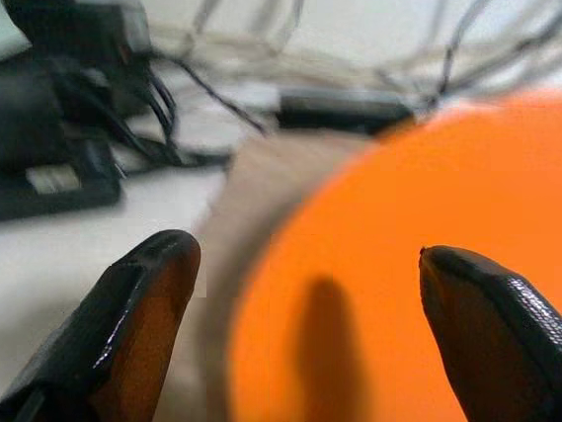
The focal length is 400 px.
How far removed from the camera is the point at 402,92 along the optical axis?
434 mm

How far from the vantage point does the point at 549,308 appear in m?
0.068

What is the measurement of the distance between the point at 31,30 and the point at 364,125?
0.315 meters

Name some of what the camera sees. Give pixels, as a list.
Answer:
- plate [393,307]

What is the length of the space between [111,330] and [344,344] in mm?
63

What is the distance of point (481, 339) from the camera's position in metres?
0.074

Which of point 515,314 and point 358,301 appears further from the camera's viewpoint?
point 358,301

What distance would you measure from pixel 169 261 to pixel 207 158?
0.870 ft

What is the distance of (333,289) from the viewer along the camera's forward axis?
4.54 inches

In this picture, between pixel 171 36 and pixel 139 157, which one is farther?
pixel 171 36

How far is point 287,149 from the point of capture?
0.346 m

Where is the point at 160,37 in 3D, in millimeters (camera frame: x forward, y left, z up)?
(447, 136, 195)

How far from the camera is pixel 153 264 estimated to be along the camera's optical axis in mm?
77

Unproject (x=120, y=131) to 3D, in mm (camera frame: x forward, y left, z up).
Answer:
(315, 128, 63)

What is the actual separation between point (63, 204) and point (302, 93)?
0.276 m

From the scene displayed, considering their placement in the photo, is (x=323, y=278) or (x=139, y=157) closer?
(x=323, y=278)

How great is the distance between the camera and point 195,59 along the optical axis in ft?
1.482

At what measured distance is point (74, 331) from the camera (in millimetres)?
62
